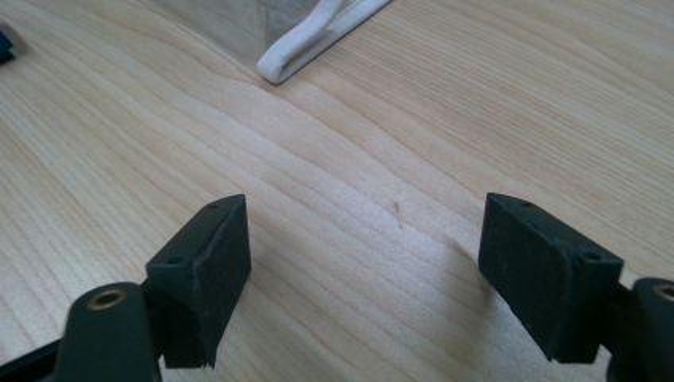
Question: Give the depth of the point at 143,19 relative to the camera. Measure in m. A rough figure will do.
Answer: 0.16

Question: Based on this photo, what's the distance between the point at 593,253 and the point at 261,153? Measure in m. A rough figure will do.
Answer: 0.10

Question: Estimate, in the real 3D scene, the distance from the point at 641,59 to the point at 549,194. Measure in m. A rough figure will do.
Answer: 0.10

Question: What's the distance from my viewpoint to the point at 641,59? Measure in m. A rough figure will do.
Answer: 0.16

Question: Let me know whether the point at 593,253 is farther from the camera than 0.08 metres.
Answer: no

Question: What is the depth value of the point at 395,276? Measure in m. A rough figure will do.
Answer: 0.10

